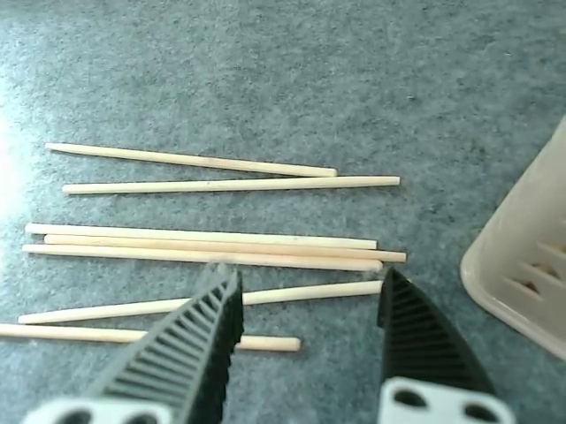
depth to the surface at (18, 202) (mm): 236
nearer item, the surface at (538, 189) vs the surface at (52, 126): surface at (538, 189)
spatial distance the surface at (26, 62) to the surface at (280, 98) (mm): 212
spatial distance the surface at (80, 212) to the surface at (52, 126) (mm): 80
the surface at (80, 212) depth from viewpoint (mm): 225
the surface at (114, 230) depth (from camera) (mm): 212
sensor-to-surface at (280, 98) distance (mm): 247
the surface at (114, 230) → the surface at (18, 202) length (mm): 73
